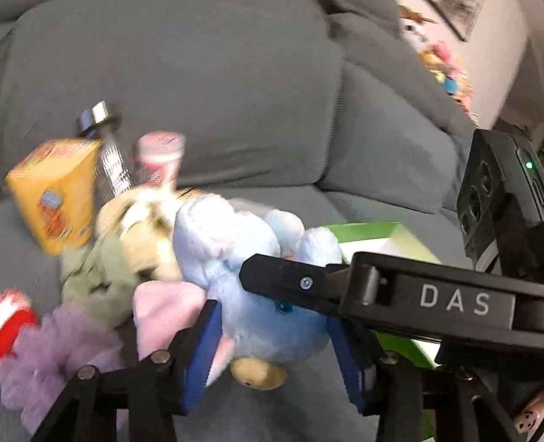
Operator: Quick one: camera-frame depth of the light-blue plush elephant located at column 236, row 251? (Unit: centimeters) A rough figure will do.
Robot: 12 cm
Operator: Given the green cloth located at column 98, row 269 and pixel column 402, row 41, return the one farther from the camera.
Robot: pixel column 402, row 41
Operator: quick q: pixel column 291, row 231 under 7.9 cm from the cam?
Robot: no
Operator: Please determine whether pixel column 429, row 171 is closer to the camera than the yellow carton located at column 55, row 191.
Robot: no
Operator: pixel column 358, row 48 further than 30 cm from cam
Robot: yes
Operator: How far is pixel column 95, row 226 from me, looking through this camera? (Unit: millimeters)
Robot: 310 mm
